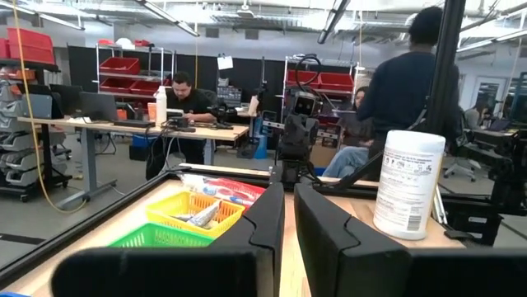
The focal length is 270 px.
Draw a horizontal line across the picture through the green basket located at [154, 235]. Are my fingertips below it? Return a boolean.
False

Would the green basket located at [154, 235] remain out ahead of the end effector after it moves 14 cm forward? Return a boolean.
True

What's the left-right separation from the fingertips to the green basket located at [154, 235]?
Left: 18.6 cm

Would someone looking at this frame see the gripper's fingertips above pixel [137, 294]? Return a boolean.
True

